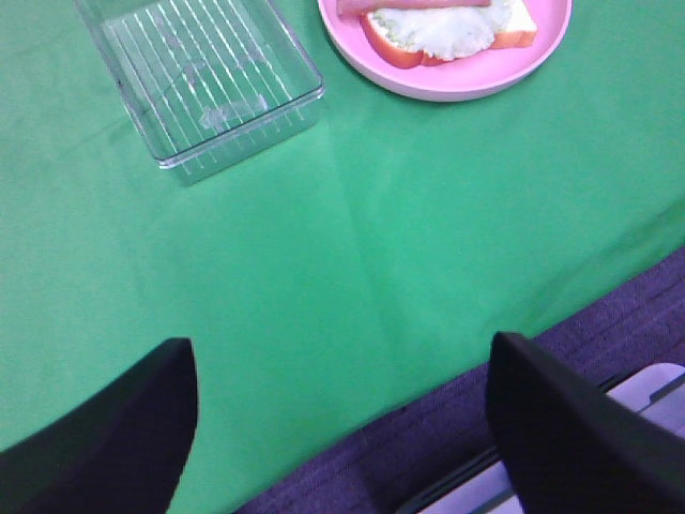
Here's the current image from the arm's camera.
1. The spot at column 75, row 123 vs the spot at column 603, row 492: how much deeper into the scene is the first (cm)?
Subtracting the depth of the spot at column 603, row 492 from that of the spot at column 75, row 123 gives 34.7 cm.
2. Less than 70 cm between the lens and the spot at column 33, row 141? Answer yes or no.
yes
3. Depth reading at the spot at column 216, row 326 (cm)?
Seen from the camera, the spot at column 216, row 326 lies at a depth of 36.8 cm.
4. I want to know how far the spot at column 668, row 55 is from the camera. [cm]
The range from the camera to the spot at column 668, row 55 is 45.7 cm.
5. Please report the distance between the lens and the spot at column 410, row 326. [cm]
The spot at column 410, row 326 is at a depth of 37.1 cm.
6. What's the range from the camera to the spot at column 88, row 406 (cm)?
The spot at column 88, row 406 is at a depth of 8.7 cm.
